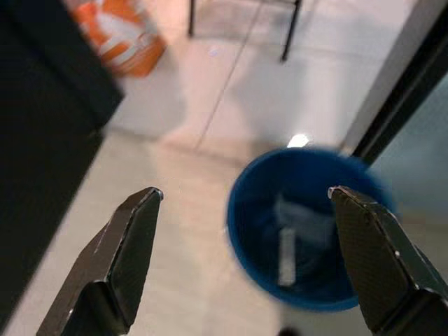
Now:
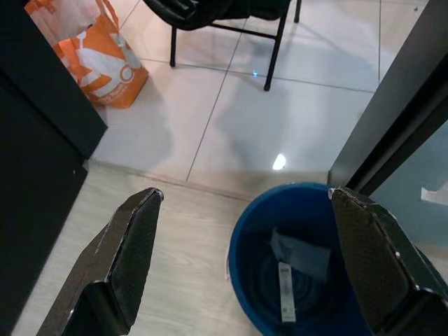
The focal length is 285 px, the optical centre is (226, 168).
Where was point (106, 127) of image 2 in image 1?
[123, 95]
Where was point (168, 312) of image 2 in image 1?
[175, 268]
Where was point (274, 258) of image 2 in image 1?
[276, 224]
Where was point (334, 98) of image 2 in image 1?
[354, 68]
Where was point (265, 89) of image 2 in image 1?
[283, 58]
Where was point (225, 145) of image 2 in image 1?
[239, 114]
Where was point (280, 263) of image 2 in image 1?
[282, 229]
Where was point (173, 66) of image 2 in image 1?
[191, 34]
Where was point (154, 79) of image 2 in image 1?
[172, 47]
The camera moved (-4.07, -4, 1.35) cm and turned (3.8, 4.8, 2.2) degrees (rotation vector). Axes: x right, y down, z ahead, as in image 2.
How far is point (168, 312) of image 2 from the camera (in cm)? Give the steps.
In image 1: (175, 268)
Lens distortion: small
Without the rotation = (175, 268) rotated by (-3.8, -4.8, -2.2) degrees = (153, 294)
Disparity in y = 294 - 312 = -18 px
Pixels from centre = 294 - 168 = 126 px
Depth = (focal length * move down - pixels from centre * move ahead) / disparity = (285 * (-4) - 126 * 1.35) / (-18) = (-1140 - 170.1) / (-18) = -1310.1 / (-18) = 72.8 cm
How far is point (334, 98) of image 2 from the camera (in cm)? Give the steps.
In image 1: (354, 68)
Lens distortion: small
Without the rotation = (354, 68) rotated by (-3.8, -4.8, -2.2) degrees = (321, 87)
Disparity in x = 321 - 334 = -13 px
Pixels from centre = 321 - 226 = 95 px
Depth = (focal length * move right - pixels from centre * move ahead) / disparity = (285 * (-4.07) - 95 * 1.35) / (-13) = (-1159.95 - 128.25) / (-13) = -1288.2 / (-13) = 99.1 cm
